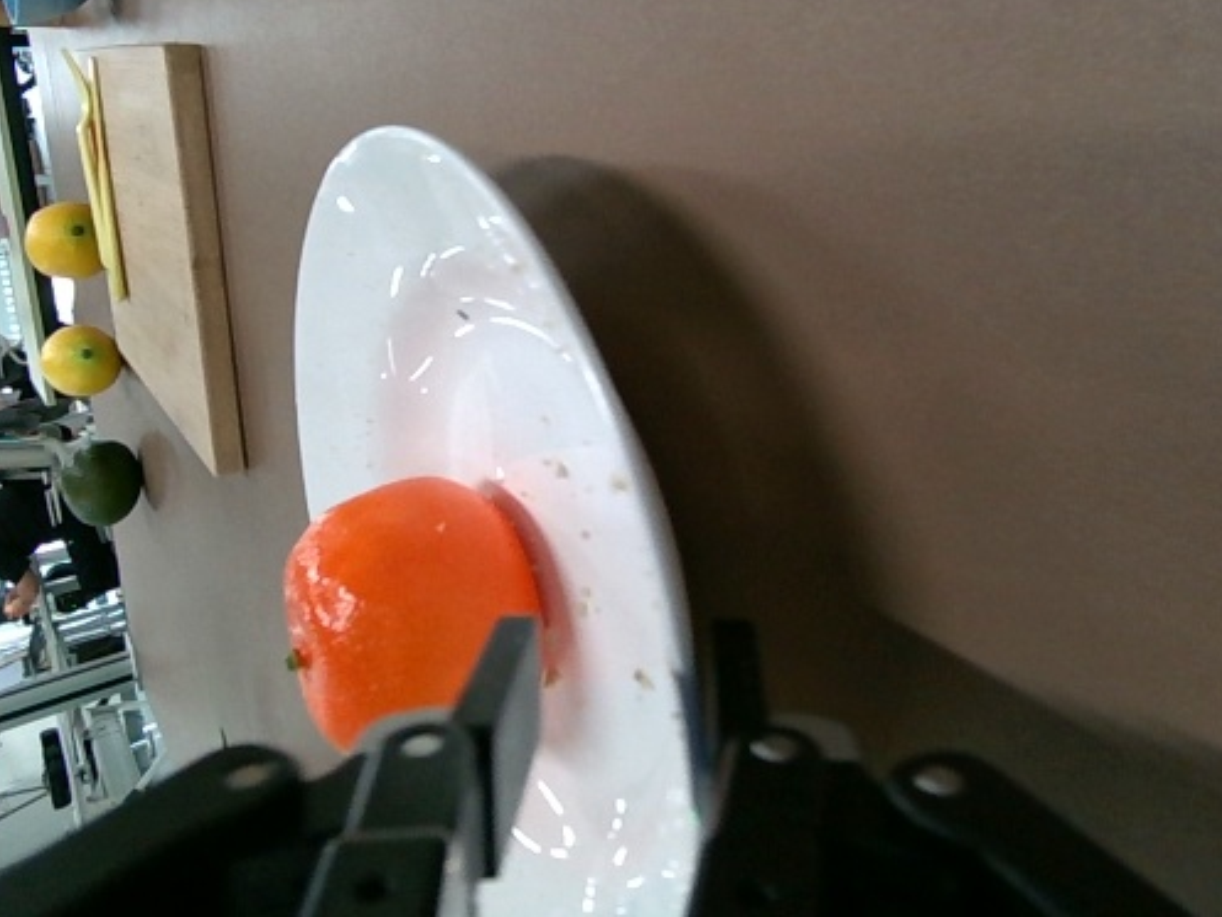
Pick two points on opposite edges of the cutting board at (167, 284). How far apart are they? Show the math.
True size ≈ 23.2 cm
Edges: (143, 47), (183, 433)
Size in pixels = √((183 - 143)² + (433 - 47)²) = 388 px
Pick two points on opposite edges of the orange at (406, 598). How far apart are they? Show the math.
True size ≈ 5.9 cm
Edges: (293, 646), (525, 550)
Size in pixels = √((525 - 293)² + (646 - 550)²) = 251 px
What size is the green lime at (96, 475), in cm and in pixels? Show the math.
True size ≈ 7.2 cm
Edges: (74, 453), (132, 510)
Size in pixels = √((132 - 74)² + (510 - 453)²) = 81 px
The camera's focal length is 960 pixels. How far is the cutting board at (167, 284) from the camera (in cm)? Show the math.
Depth = focal length · true size / size in pixels = 960 · 23.2 / 388 = 57.4 cm
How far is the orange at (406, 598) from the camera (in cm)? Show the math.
Depth = focal length · true size / size in pixels = 960 · 5.9 / 251 = 22.6 cm
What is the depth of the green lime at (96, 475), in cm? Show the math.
Depth = focal length · true size / size in pixels = 960 · 7.2 / 81 = 85.3 cm
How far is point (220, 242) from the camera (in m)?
0.510
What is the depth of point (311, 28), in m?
0.346
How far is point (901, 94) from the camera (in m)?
0.147
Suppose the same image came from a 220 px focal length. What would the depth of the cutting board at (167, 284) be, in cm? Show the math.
Depth = focal length · true size / size in pixels = 220 · 23.2 / 388 = 13.2 cm
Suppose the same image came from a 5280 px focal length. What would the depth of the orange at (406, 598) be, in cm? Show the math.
Depth = focal length · true size / size in pixels = 5280 · 5.9 / 251 = 124.1 cm
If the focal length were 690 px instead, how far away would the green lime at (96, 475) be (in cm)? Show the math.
Depth = focal length · true size / size in pixels = 690 · 7.2 / 81 = 61.3 cm
